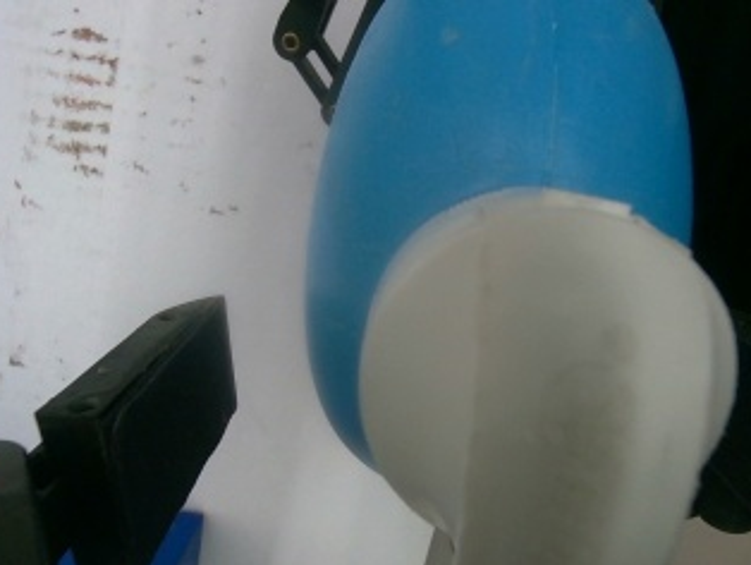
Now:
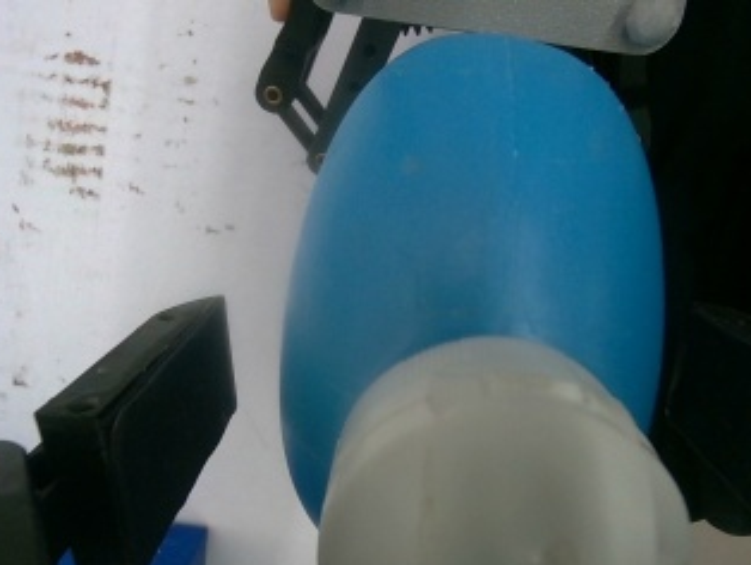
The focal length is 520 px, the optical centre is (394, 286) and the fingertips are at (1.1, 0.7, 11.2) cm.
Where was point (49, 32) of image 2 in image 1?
[56, 8]
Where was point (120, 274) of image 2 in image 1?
[122, 254]
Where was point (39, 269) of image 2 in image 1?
[39, 247]
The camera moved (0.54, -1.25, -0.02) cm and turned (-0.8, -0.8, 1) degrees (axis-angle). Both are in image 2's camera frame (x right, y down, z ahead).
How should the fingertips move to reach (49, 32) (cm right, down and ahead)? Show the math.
In image 1: (56, 8)
Lens distortion: small
Without the rotation = (56, 8) rotated by (0.8, 0.8, -1) degrees = (59, 7)
Parallax in y = 7 - 32 = -25 px
Pixels from centre = 7 - 286 = -279 px
Depth = (focal length * move down - pixels from centre * move ahead) / parallax = (520 * (-1.25) - (-279) * (-0.02)) / (-25) = (-650 - 5.58) / (-25) = -655.58 / (-25) = 26.2 cm
Right of the camera ≈ -17.7 cm
Down from the camera ≈ -13.0 cm
From the fingertips = (right, down, depth) - fingertips = (-17.7, -13.0, 26.2) - (1.1, 0.7, 11.2) = (-18.8, -13.7, 15.0) cm
Between the fingers? no
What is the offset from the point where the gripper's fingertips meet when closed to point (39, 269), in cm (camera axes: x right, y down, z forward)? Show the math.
In image 1: (39, 247)
Lens distortion: small
Without the rotation = (39, 247) rotated by (0.8, 0.8, -1) degrees = (48, 246)
Parallax in y = 246 - 269 = -23 px
Pixels from centre = 246 - 286 = -40 px
Depth = (focal length * move down - pixels from centre * move ahead) / parallax = (520 * (-1.25) - (-40) * (-0.02)) / (-23) = (-650 - 0.8) / (-23) = -650.8 / (-23) = 28.3 cm
Right of the camera ≈ -19.6 cm
Down from the camera ≈ -1.0 cm
From the fingertips = (right, down, depth) - fingertips = (-19.6, -1.0, 28.3) - (1.1, 0.7, 11.2) = (-20.7, -1.7, 17.1) cm
Between the fingers? no
